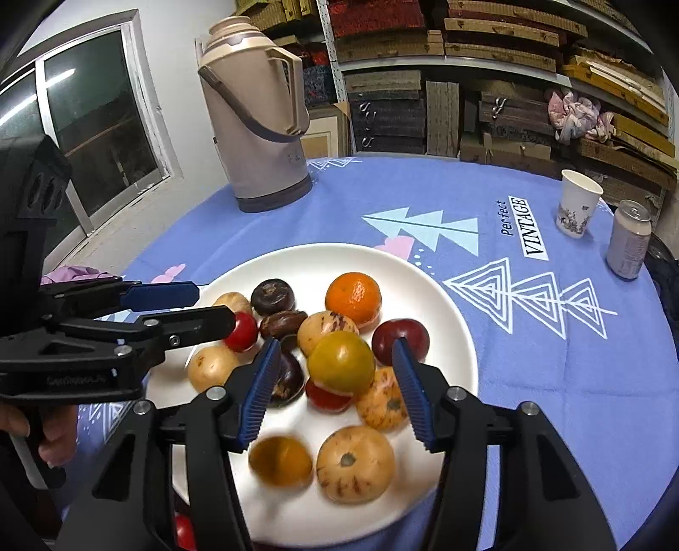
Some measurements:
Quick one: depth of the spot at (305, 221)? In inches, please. approximately 15.2 inches
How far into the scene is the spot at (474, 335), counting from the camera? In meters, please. approximately 0.195 meters
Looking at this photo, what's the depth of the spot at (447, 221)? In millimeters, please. approximately 326 millimeters
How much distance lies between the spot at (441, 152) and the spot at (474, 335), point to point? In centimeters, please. approximately 122.8 centimeters
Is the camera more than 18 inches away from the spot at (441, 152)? yep
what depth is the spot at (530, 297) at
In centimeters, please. approximately 20.8 centimeters
